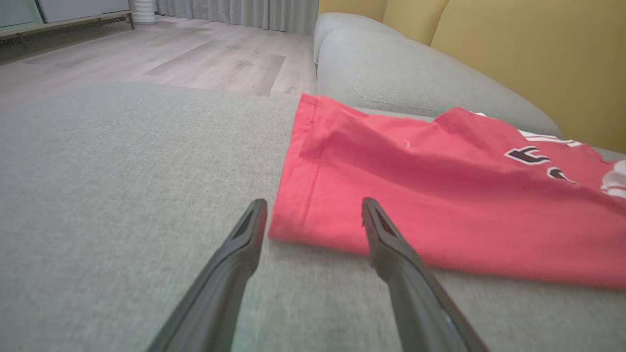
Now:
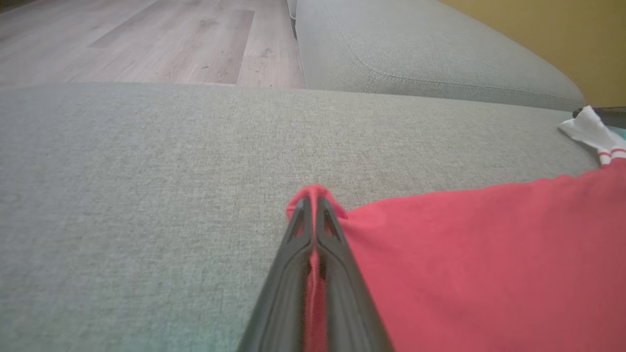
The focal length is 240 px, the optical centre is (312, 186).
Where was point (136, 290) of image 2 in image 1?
[178, 157]
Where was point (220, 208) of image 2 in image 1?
[227, 136]
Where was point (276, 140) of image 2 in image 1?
[267, 115]
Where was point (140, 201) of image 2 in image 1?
[184, 130]
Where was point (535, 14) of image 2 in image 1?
[520, 62]
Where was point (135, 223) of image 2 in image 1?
[181, 136]
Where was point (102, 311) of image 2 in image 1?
[161, 162]
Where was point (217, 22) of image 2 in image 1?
[252, 63]
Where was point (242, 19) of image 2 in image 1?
[273, 62]
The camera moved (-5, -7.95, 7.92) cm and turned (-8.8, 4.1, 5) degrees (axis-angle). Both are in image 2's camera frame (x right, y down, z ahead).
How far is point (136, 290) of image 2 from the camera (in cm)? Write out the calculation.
Same point in image 1: (178, 157)
Lens distortion: small
Corrected for the turn = (178, 157) rotated by (8.8, -4.1, -5) degrees = (146, 130)
Disparity in y = 130 − 290 = -160 px
Pixels from centre = 130 − 186 = -56 px
Depth = (focal length × move down − pixels from centre × move ahead) / disparity = (240 × (-7.95) − (-56) × 7.92) / (-160) = (-1908 − (-443.52)) / (-160) = -1464.48 / (-160) = 9.2 cm
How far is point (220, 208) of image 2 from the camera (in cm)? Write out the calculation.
Same point in image 1: (227, 136)
Lens distortion: small
Corrected for the turn = (227, 136) rotated by (8.8, -4.1, -5) degrees = (197, 103)
Disparity in y = 103 − 208 = -105 px
Pixels from centre = 103 − 186 = -83 px
Depth = (focal length × move down − pixels from centre × move ahead) / disparity = (240 × (-7.95) − (-83) × 7.92) / (-105) = (-1908 − (-657.36)) / (-105) = -1250.64 / (-105) = 11.9 cm
